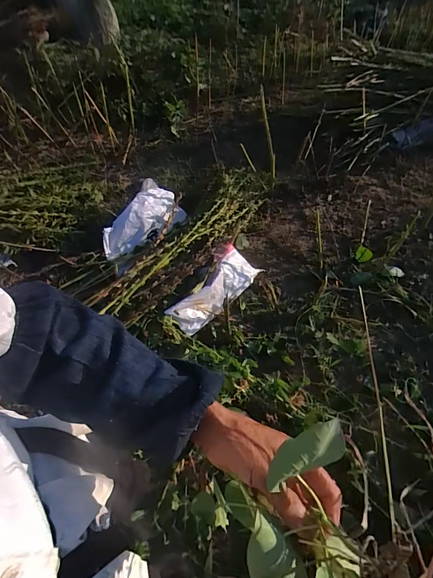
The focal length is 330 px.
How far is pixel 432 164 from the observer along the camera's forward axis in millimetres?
1790

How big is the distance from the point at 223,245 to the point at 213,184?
54.0 cm

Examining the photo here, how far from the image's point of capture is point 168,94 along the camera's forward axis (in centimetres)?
247.4

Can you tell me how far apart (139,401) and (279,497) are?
146mm

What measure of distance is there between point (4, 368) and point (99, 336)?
8.5 centimetres

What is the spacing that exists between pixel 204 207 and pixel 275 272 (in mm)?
511

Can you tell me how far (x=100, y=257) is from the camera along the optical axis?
1.583m

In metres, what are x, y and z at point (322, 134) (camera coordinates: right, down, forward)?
(0.638, -0.928, 1.977)

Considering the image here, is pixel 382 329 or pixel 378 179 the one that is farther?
pixel 378 179

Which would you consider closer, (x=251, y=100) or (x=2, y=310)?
(x=2, y=310)

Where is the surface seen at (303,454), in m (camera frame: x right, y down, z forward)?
(0.070, 0.134, 0.268)

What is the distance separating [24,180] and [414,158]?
2183 mm

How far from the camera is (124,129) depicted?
7.642ft

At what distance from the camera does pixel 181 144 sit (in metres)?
2.255

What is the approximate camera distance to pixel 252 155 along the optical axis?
2.057 meters

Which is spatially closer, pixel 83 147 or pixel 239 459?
pixel 239 459

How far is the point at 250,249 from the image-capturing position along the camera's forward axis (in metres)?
1.647

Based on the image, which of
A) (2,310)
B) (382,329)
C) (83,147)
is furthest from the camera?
(83,147)

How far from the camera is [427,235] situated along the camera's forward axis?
1545mm

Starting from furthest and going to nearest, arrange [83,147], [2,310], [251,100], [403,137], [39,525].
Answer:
[251,100] → [83,147] → [403,137] → [2,310] → [39,525]

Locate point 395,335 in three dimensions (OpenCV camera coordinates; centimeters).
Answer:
(70.5, 18.4, 129.8)

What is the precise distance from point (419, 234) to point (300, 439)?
64.40 inches

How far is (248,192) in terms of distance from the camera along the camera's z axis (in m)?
1.849
